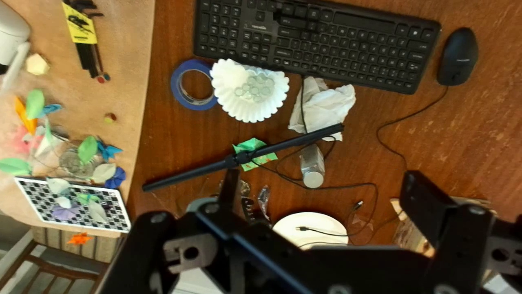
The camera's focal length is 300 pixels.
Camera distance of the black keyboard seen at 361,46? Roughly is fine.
0.56m
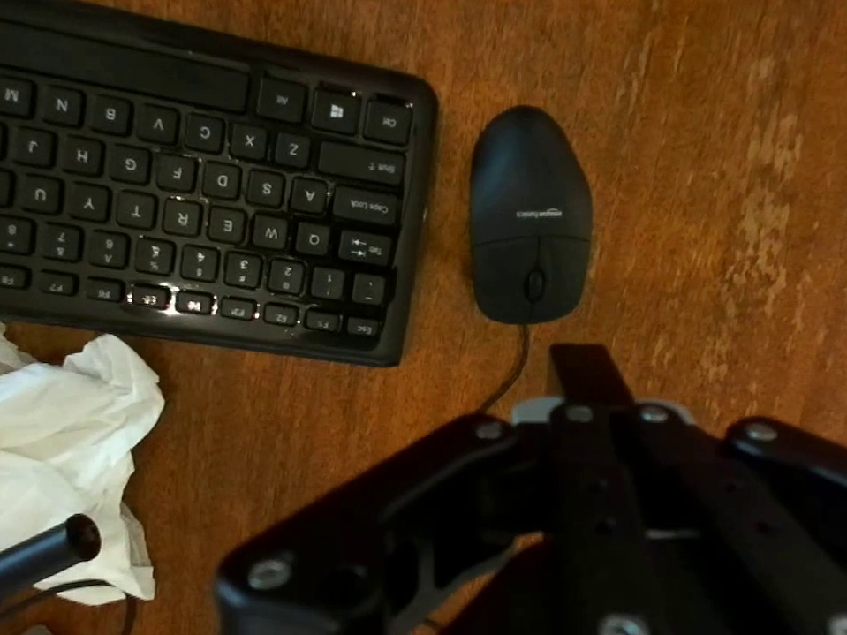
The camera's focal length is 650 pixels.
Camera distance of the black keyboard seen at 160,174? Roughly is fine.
0.28m
